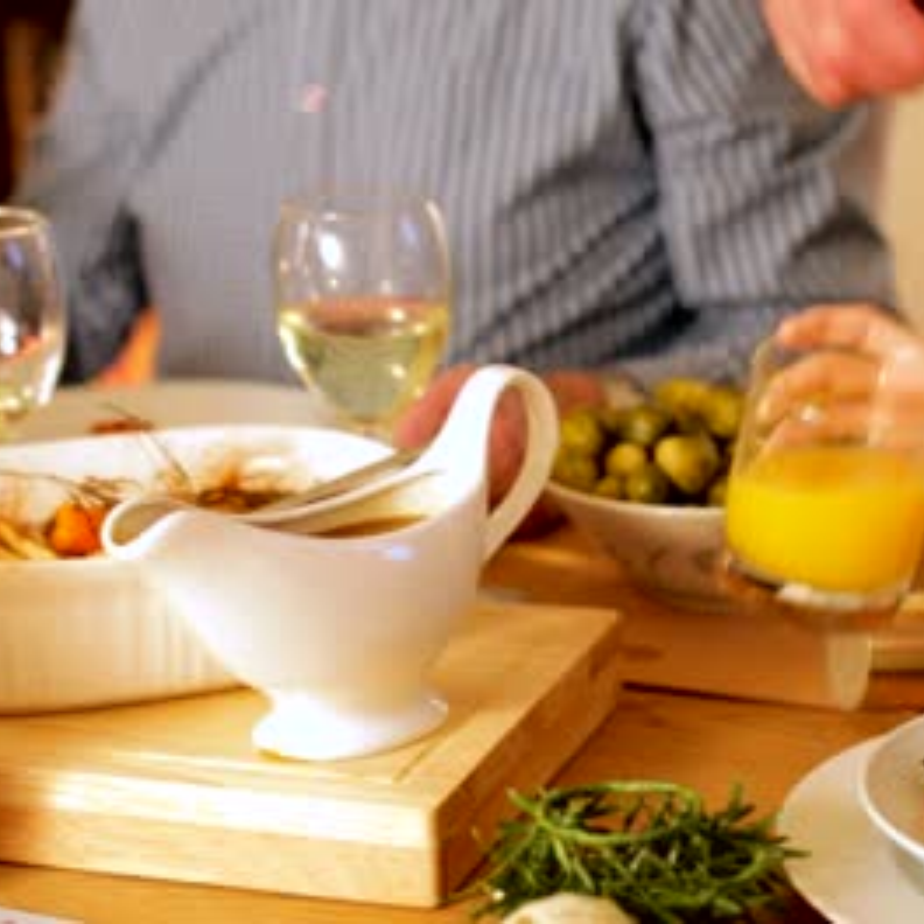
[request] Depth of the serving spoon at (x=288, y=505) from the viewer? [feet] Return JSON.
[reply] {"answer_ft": 5.3}
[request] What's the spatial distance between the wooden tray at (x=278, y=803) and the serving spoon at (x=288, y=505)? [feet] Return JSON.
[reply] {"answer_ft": 0.5}
